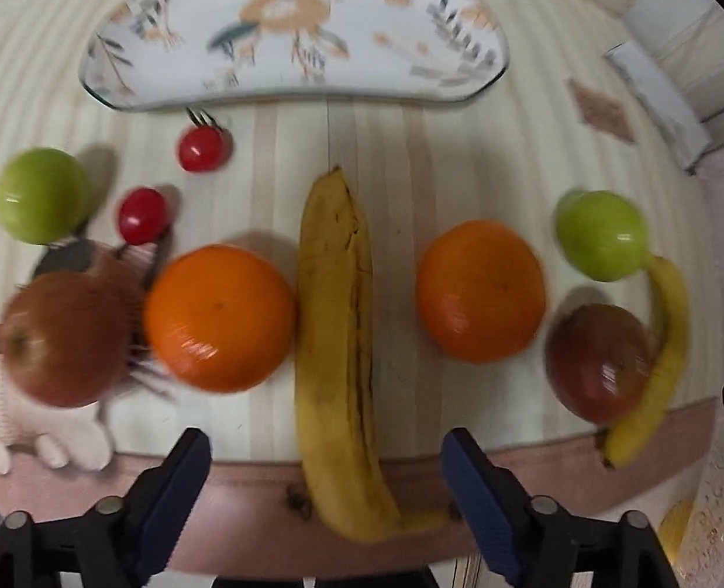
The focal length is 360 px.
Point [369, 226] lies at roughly 0.191 metres from the camera.
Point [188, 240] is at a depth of 0.176 metres.
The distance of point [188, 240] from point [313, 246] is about 0.072 metres.
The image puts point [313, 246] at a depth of 0.164 metres.
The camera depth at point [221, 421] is 0.167 metres.
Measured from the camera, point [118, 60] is 0.162 metres away.
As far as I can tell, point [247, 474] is 0.164 metres from the camera.
